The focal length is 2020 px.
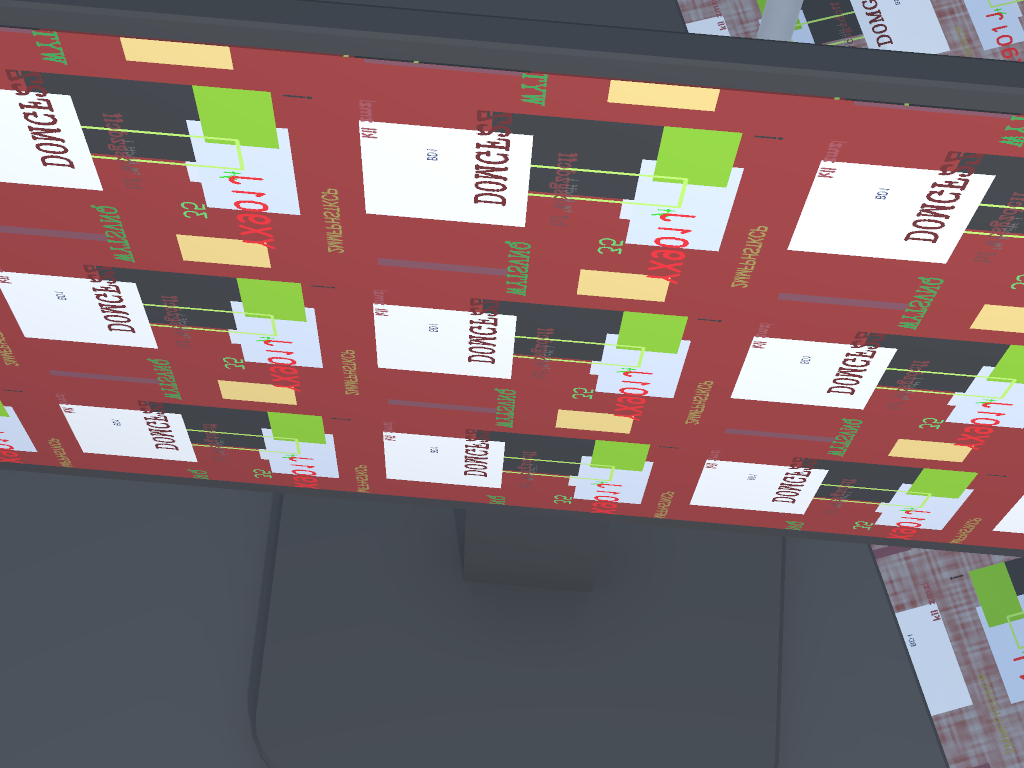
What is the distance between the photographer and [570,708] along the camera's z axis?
843mm

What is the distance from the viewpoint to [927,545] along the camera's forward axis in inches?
28.76

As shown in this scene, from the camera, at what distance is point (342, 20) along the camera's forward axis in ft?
1.407

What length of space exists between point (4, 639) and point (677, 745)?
28.7cm

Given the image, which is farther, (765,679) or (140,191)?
(765,679)

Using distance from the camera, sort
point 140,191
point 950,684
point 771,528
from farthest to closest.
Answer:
point 950,684, point 771,528, point 140,191

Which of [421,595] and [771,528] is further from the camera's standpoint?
[421,595]

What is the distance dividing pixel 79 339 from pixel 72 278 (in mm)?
47

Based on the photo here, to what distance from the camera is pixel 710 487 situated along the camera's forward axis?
68.7 cm

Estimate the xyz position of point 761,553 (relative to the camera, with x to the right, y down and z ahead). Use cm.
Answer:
(10.7, 7.3, 87.0)

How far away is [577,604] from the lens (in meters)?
0.859

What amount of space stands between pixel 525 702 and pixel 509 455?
20.3cm

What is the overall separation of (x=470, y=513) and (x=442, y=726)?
0.116m

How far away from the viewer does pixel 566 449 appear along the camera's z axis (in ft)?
2.174

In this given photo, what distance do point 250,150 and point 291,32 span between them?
2.25 inches

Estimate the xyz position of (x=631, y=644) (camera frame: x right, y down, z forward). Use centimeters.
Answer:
(5.0, 11.0, 85.4)

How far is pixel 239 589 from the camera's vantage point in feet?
2.845

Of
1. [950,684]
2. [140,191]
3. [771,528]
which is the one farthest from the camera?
[950,684]

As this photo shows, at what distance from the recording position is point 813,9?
1970 mm

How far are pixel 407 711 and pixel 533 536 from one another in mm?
104

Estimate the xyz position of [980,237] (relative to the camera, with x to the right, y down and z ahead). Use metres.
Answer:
(0.114, -0.036, 0.493)

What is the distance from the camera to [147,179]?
0.500 m
